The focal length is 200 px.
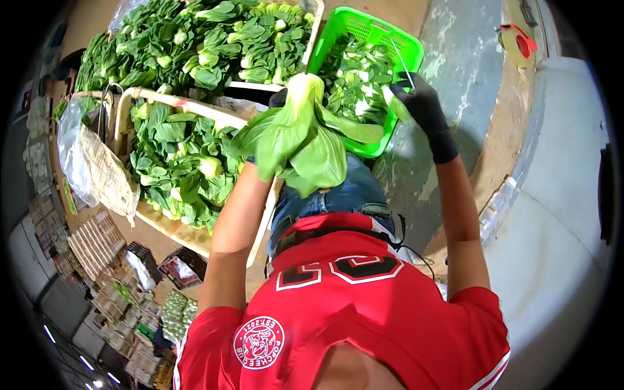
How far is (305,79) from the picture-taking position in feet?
0.76

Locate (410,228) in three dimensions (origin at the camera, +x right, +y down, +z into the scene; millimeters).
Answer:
(345, 114, 617)

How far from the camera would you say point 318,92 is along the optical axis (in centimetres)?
24.5

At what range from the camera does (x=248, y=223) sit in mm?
312

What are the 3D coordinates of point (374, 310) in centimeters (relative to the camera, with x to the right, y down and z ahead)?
(6.1, 11.0, 16.0)

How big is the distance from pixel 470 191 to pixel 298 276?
0.30 meters

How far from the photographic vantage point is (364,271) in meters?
0.20

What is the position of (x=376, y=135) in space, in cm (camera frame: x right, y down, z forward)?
(9.0, -8.0, 25.1)

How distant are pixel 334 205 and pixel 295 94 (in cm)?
25.2

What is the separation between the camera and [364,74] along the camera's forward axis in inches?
36.50

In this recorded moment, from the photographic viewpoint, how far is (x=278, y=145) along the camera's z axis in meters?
0.25

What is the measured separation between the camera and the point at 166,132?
44.5cm

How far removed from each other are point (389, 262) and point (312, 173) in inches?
5.62

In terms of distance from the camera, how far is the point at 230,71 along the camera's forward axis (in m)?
0.71

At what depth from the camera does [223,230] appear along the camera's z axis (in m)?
0.30
